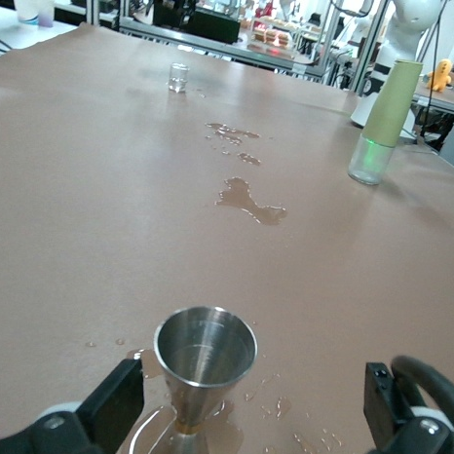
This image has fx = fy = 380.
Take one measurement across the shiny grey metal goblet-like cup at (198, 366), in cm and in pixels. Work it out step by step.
Actual span ≈ 4.2 cm
Edges: (156, 330), (227, 390)
Span in pixels = √((227 − 156)² + (390 − 330)²) = 93 px
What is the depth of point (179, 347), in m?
0.190
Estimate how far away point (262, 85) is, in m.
1.384
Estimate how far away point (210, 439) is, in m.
0.259
